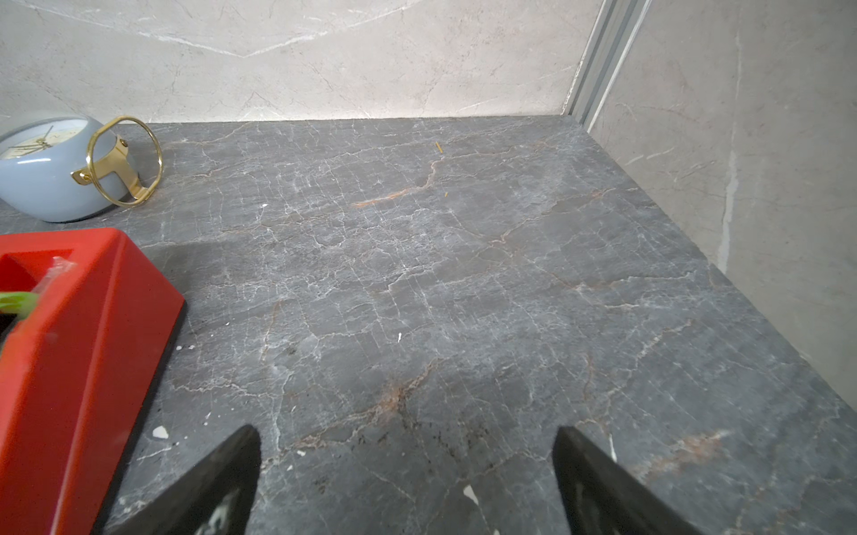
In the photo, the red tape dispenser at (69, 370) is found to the left of the gripper.
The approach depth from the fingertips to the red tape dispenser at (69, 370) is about 30 millimetres.
